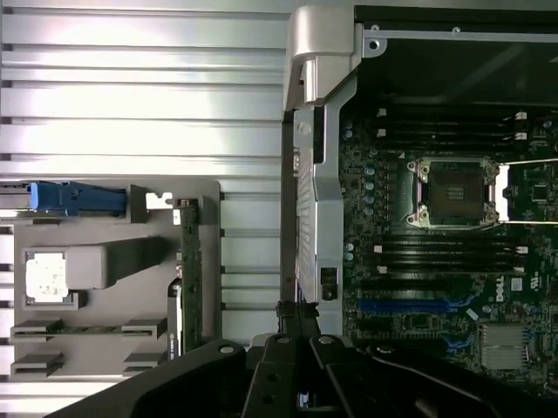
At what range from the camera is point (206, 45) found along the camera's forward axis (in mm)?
373

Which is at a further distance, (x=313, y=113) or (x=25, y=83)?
(x=25, y=83)

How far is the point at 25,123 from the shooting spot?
0.373m

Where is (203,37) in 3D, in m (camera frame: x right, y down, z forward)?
(-0.082, -0.193, 0.374)

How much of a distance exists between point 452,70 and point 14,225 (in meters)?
0.448

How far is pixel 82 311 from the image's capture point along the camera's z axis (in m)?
0.365

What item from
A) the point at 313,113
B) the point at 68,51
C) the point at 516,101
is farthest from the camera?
the point at 68,51

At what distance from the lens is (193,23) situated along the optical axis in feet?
1.225

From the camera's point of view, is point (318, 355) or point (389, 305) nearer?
point (318, 355)

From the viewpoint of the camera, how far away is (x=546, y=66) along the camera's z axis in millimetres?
267

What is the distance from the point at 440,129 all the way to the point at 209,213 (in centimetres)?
25.9

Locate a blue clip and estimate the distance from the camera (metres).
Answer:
(74, 197), 0.242 metres

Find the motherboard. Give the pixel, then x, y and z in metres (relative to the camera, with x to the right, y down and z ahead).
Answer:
[436,262], at (0.164, 0.051, 0.354)

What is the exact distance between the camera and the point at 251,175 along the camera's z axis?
14.79 inches

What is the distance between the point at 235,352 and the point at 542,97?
1.288 feet

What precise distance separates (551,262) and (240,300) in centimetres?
33.4

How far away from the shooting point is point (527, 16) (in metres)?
0.207

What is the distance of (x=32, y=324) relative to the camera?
0.349 m

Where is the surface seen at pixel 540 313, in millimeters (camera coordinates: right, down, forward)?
(278, 105, 358)

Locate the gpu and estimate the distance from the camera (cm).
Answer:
(189, 271), 30.5 cm
